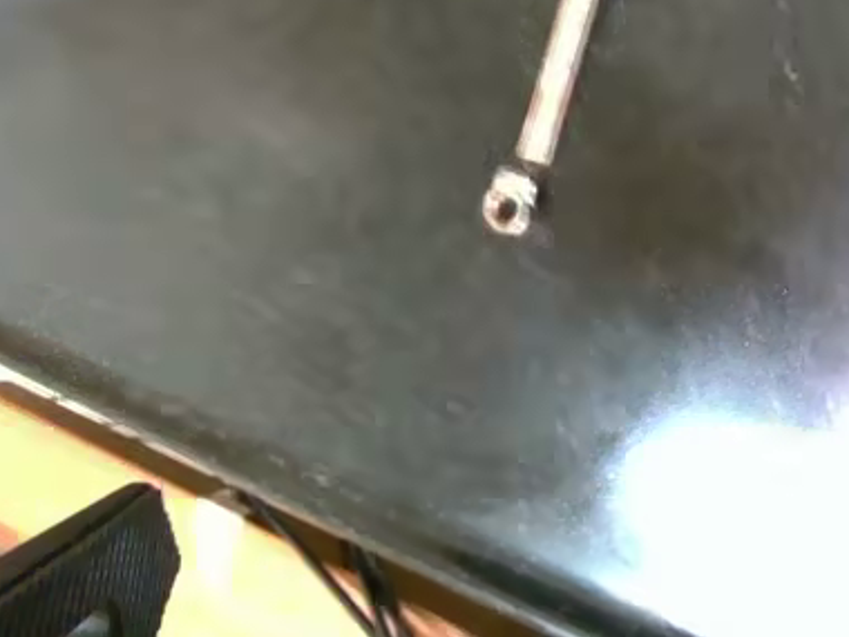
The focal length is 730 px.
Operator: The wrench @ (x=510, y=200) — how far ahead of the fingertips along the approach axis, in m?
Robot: approximately 0.218 meters
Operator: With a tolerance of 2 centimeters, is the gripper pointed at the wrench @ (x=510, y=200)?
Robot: nope
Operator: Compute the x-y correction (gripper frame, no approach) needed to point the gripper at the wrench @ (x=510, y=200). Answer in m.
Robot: left by 0.012 meters, down by 0.042 meters
